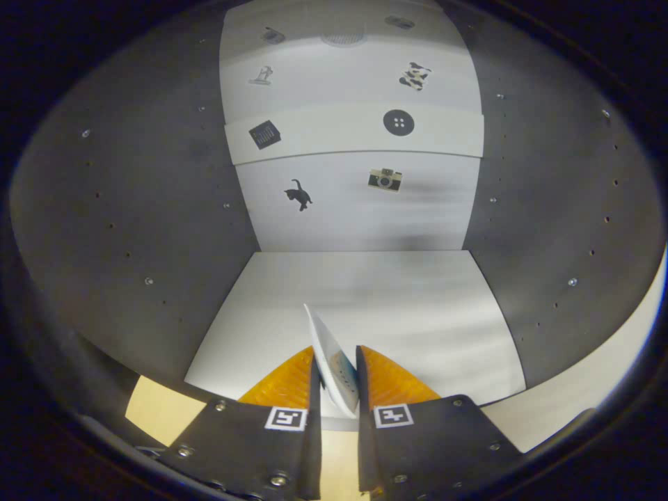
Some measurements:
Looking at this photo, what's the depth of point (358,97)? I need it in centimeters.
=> 23.2 centimeters
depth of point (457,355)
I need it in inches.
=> 6.7 inches
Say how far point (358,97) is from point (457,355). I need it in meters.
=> 0.359 meters
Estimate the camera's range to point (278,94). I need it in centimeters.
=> 23.6 centimeters
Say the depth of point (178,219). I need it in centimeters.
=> 19.7 centimeters
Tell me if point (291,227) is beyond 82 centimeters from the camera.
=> No
